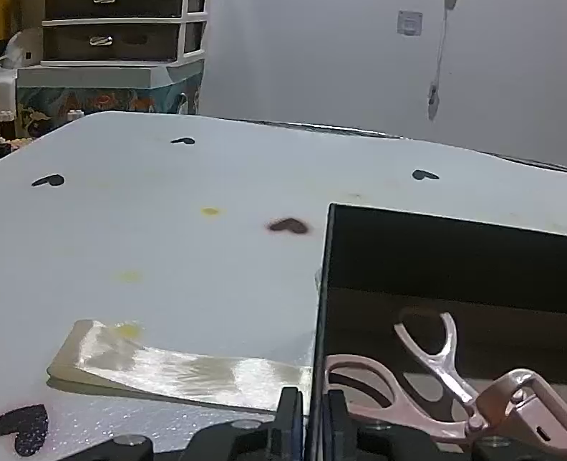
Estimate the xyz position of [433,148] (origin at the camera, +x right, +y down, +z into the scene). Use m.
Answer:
(0.173, -0.097, 0.600)

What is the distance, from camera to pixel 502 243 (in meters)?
0.24

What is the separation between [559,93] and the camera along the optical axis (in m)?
1.12

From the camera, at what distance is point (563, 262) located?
0.24 metres

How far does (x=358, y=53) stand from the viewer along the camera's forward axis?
1.18 meters

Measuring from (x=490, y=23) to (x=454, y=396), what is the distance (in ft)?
3.63

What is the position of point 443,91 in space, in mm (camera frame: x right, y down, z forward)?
(366, -328, 1177)

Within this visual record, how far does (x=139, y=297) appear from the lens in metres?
0.29

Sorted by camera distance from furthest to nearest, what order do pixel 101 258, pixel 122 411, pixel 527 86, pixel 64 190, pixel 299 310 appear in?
pixel 527 86 → pixel 64 190 → pixel 101 258 → pixel 299 310 → pixel 122 411

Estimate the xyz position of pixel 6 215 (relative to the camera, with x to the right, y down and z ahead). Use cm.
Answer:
(-21.1, -1.5, 36.9)

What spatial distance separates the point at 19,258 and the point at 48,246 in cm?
2.2

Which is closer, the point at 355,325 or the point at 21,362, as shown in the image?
the point at 21,362

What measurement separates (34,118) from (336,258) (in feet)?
3.19

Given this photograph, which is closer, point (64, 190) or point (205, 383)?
point (205, 383)

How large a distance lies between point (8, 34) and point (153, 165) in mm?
1061

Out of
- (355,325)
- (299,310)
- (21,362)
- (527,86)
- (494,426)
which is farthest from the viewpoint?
(527,86)

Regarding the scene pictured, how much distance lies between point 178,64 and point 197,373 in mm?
939

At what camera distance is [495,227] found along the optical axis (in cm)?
24.4

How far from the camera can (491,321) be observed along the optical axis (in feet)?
0.84

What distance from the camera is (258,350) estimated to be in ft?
0.83

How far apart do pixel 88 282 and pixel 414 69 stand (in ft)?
3.43

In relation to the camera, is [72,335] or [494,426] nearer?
[494,426]

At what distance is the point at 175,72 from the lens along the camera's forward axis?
1.06m
